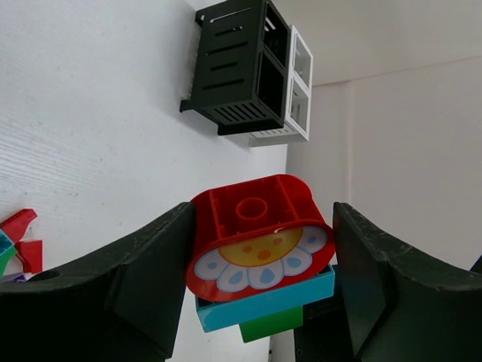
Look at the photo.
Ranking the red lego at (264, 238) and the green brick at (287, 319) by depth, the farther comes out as the green brick.
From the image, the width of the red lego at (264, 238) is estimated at 52 millimetres.
